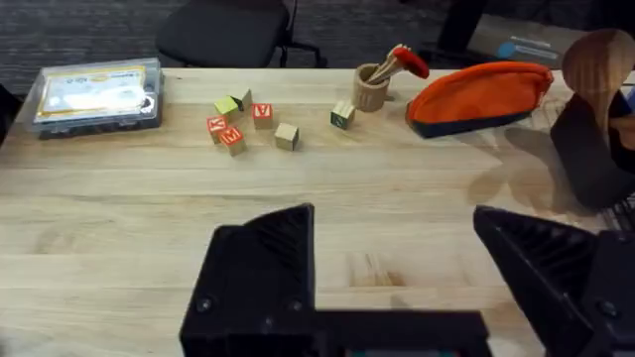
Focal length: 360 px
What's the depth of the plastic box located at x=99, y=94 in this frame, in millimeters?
601
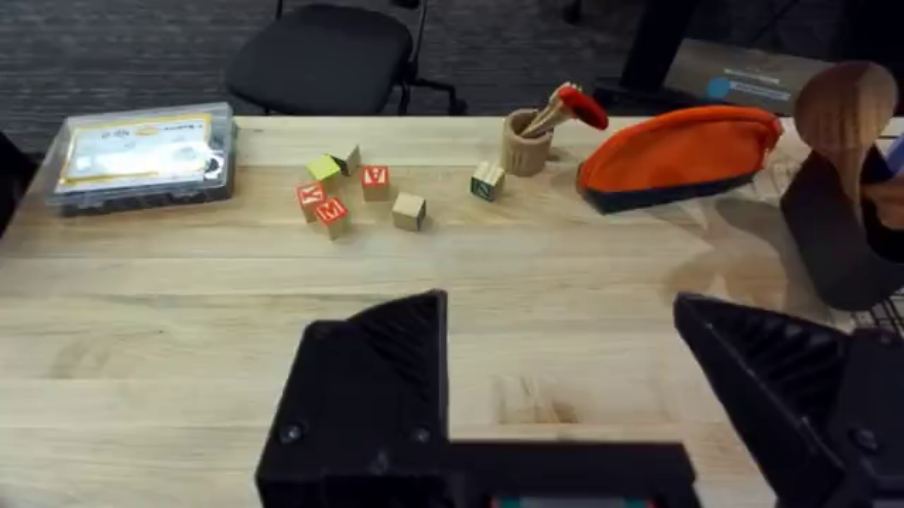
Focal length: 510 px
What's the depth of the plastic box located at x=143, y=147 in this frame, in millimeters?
615
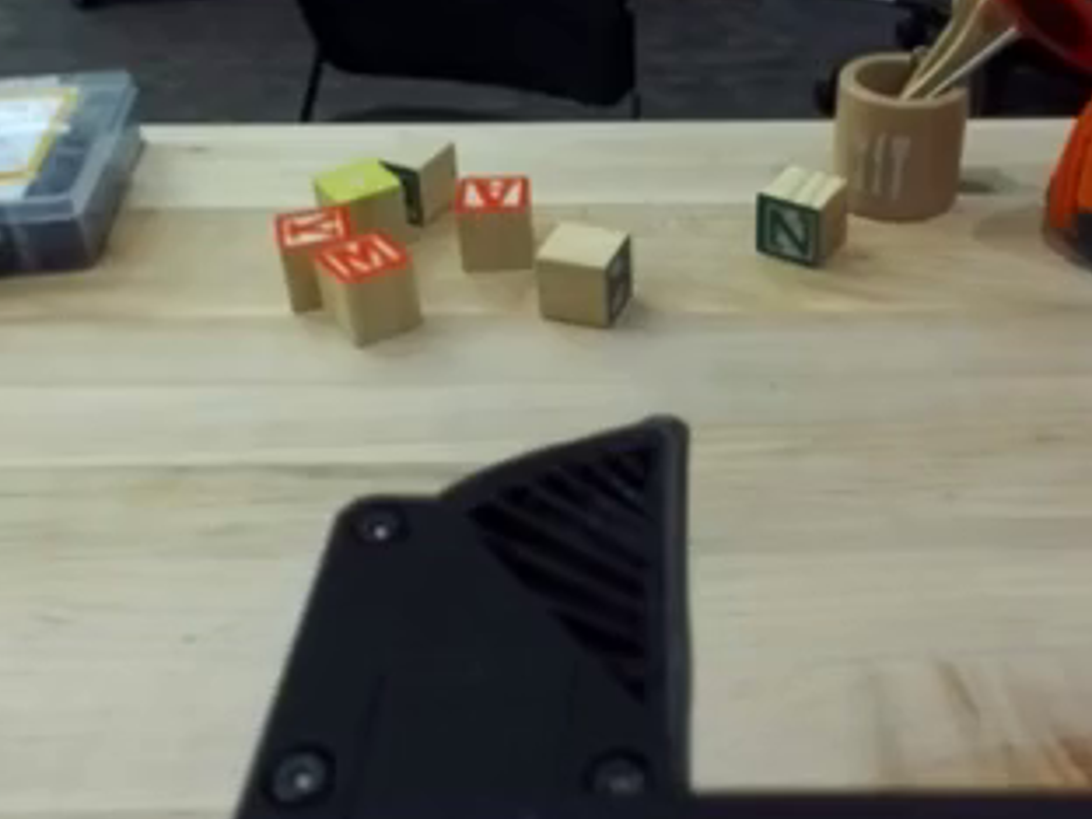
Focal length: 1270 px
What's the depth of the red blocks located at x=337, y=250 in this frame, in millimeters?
507
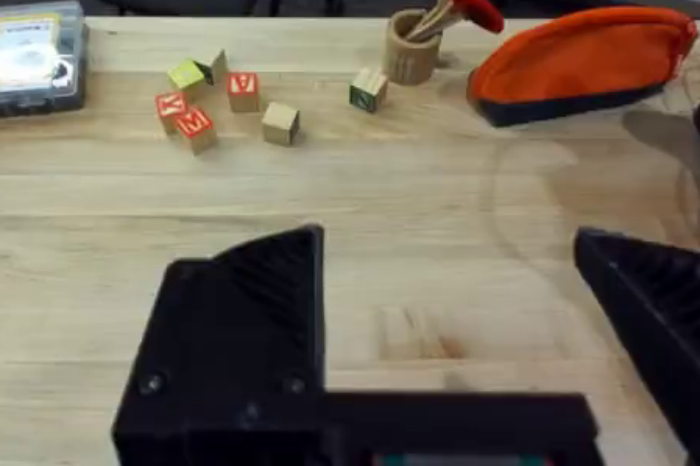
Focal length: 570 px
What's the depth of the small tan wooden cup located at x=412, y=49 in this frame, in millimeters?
585
